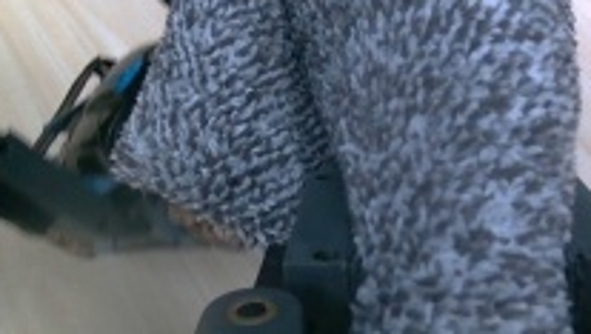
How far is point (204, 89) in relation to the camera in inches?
4.01

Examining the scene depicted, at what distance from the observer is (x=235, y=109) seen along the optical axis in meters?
0.100

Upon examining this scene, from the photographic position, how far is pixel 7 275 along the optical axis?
241mm

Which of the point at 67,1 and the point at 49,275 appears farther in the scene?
the point at 67,1

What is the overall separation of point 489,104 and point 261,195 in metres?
0.041

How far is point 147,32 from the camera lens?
0.295 metres

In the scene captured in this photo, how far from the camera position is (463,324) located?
67 millimetres

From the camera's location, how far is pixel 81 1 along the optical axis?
309mm

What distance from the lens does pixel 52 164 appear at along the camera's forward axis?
0.142 metres

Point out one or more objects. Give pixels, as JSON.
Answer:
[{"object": "cloth", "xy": [421, 115]}]

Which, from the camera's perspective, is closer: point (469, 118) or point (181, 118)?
point (469, 118)

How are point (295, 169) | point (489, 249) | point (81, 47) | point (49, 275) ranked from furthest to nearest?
point (81, 47) → point (49, 275) → point (295, 169) → point (489, 249)

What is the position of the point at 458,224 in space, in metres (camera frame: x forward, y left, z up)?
(0.071, -0.019, -0.007)

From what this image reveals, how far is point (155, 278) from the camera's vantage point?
0.769 ft

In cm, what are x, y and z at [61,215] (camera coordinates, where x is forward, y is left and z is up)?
(14.2, 5.0, -1.1)
